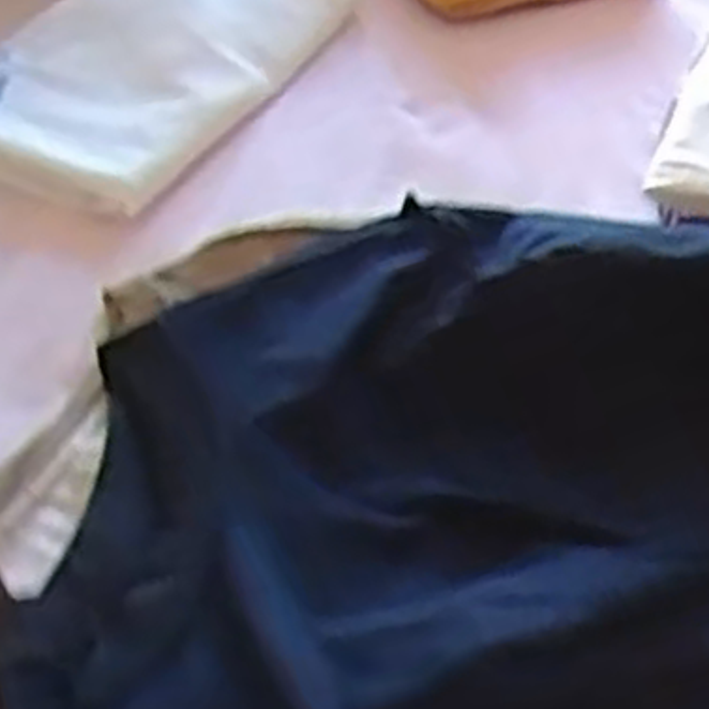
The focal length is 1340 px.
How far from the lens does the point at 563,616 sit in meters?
0.45

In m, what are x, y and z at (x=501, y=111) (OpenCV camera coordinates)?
(0.081, -0.133, 0.734)

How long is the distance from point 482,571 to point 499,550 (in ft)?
0.05

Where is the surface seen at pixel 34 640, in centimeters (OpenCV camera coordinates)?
(-9.5, 8.6, 40.8)

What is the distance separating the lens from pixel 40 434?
1.805 ft

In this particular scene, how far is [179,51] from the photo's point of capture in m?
0.71

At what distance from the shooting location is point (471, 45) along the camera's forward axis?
785 millimetres

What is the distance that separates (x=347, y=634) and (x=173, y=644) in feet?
0.19

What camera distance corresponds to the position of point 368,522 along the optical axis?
19.58 inches

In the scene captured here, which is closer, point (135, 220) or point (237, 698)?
point (237, 698)

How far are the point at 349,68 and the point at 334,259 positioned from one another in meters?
0.19

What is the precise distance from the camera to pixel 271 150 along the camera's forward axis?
2.240 feet

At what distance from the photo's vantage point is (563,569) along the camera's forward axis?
47.3cm

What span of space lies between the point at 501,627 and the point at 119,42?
414mm

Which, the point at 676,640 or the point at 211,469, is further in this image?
the point at 211,469

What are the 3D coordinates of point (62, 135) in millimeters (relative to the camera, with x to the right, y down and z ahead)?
(-142, -107, 672)

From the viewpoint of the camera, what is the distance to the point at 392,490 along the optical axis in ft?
1.69

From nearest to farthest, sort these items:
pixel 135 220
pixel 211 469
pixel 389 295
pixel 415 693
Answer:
1. pixel 415 693
2. pixel 211 469
3. pixel 389 295
4. pixel 135 220

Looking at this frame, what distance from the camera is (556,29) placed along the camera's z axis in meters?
0.82

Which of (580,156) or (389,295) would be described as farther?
(580,156)

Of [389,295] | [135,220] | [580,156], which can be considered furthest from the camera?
[580,156]

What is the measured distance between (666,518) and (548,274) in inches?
4.82

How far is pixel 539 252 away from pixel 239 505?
0.564 feet
